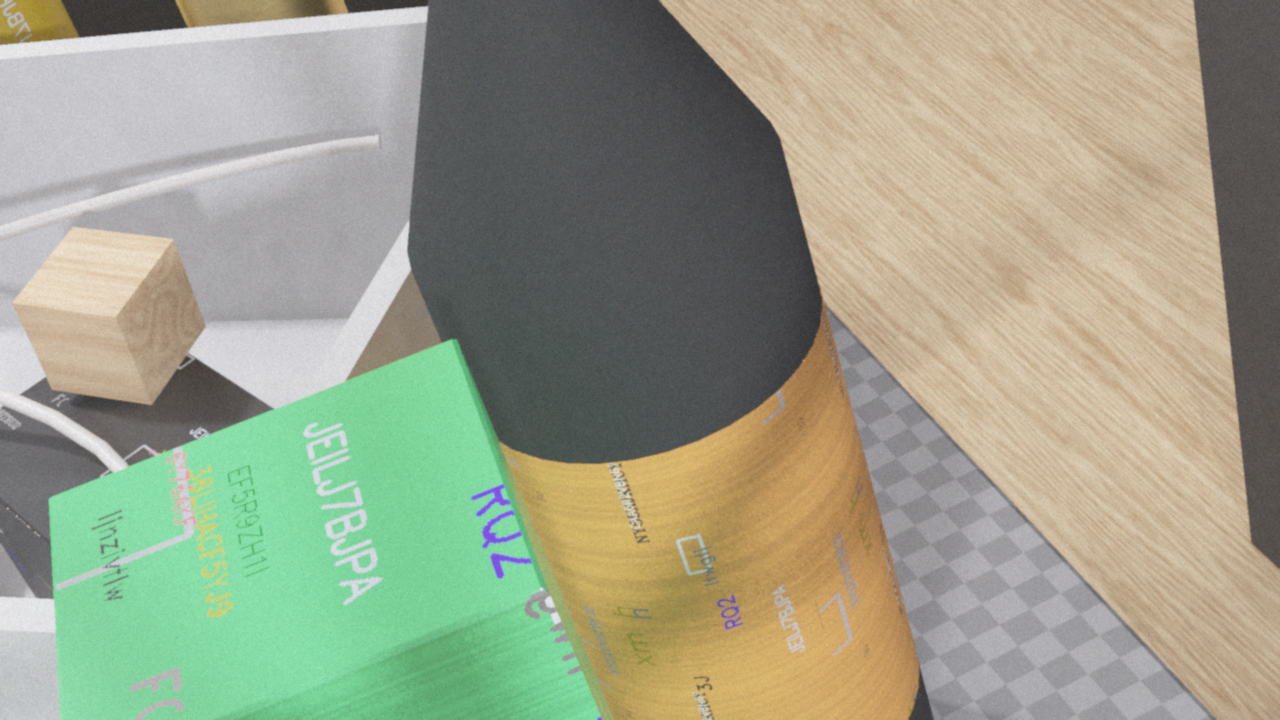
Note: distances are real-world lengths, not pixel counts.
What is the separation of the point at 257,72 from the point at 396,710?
401 mm

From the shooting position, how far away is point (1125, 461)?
1.42 m

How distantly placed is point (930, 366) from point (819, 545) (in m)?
1.16

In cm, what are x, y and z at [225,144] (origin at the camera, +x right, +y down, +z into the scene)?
(-14.0, -7.3, 67.0)

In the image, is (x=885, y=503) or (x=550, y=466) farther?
(x=885, y=503)

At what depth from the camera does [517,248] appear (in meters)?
0.35

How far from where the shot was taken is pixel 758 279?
0.37 m

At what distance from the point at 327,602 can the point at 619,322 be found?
0.302ft

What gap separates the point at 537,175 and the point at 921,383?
47.77 inches

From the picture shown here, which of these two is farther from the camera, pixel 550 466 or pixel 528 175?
pixel 550 466

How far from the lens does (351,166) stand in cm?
66.0

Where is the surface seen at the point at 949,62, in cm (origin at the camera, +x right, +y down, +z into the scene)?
(29.5, -28.3, 188.6)

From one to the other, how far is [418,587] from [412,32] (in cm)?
36.0

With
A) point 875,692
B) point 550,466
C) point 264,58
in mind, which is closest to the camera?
point 550,466

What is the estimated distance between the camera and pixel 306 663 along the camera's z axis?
27.8cm

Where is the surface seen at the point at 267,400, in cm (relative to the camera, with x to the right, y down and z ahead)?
(-12.9, 1.4, 68.4)

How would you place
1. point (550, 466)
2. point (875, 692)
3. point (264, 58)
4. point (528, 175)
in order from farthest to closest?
point (264, 58)
point (875, 692)
point (550, 466)
point (528, 175)

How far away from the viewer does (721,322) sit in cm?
36.5

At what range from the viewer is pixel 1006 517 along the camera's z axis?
0.55 meters

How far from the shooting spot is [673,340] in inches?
14.25

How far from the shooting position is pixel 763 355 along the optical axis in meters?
0.38

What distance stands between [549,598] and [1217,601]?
1096 millimetres

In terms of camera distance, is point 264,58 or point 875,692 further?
point 264,58
